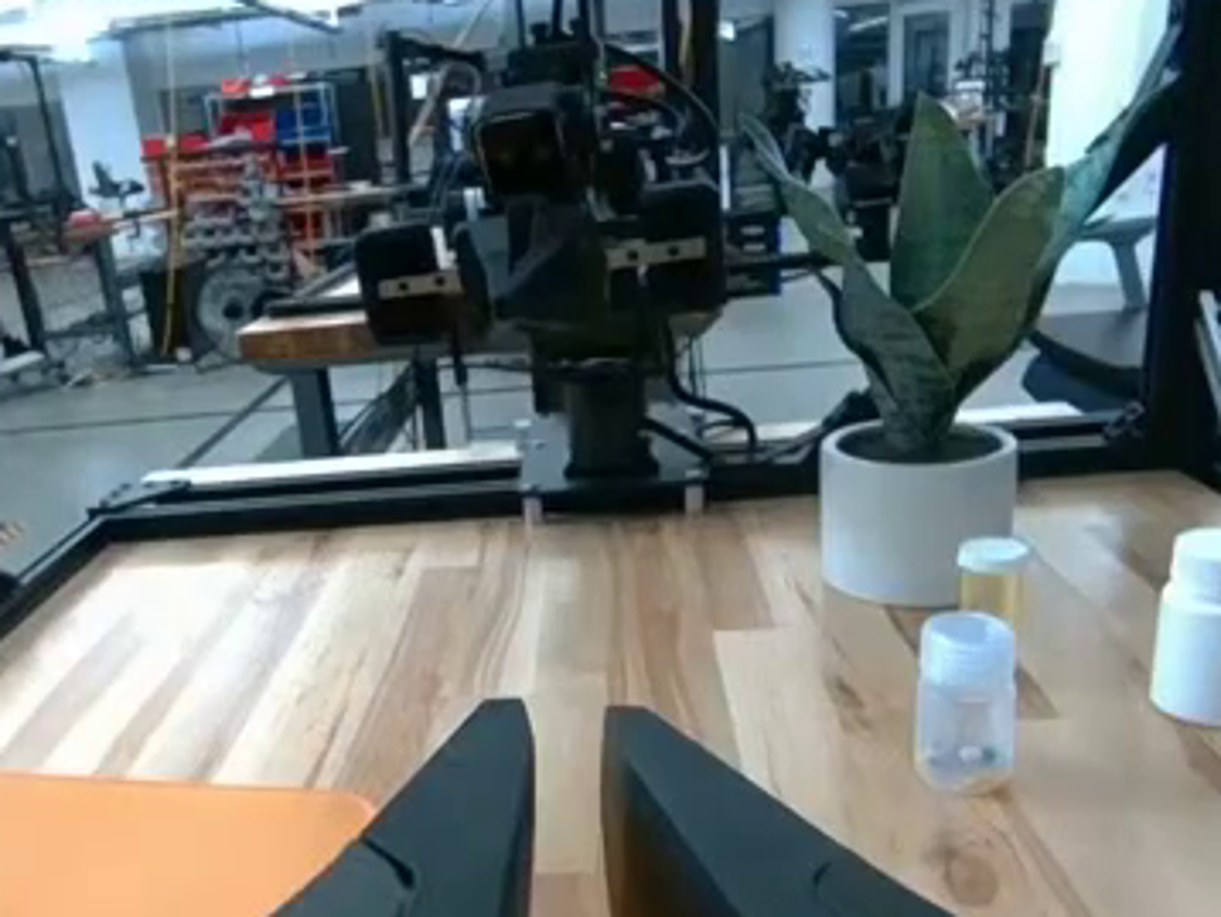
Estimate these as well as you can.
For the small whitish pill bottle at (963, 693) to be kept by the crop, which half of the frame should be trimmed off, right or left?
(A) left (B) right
(A) left
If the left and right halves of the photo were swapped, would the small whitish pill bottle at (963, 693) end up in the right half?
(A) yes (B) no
(B) no
